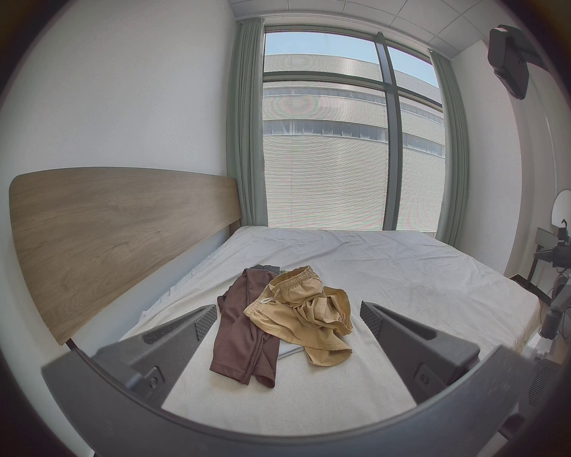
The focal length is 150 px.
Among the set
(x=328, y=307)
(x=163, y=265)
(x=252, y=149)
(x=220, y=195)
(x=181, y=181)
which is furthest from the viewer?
(x=252, y=149)

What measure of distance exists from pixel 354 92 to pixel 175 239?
207.6 centimetres

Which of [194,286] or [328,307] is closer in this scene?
[328,307]

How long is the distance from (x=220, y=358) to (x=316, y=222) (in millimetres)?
1436

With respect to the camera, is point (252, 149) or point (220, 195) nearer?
point (220, 195)

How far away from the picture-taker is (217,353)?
273mm

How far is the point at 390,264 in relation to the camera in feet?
2.453

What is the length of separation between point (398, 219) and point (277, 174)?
1378 millimetres

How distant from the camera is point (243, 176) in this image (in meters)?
1.350

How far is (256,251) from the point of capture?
92.1 cm

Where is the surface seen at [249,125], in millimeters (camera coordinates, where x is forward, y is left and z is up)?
(1222, 316, 930)

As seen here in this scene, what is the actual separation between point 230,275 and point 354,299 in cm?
52.0

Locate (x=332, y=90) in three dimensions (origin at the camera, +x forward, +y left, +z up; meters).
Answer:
(1.255, -0.511, 1.474)

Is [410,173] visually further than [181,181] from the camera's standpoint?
Yes

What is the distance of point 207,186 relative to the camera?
90.5cm

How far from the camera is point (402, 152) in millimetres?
1256

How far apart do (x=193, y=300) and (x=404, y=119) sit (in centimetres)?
230.2

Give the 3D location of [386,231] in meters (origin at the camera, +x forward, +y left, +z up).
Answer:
(1.406, -1.042, -0.026)

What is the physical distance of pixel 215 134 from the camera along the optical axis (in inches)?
41.83

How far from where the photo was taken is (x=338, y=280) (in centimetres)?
64.5

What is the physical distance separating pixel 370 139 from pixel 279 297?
1741mm

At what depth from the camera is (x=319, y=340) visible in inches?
13.17

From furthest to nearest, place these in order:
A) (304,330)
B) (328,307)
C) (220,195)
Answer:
(220,195) → (328,307) → (304,330)
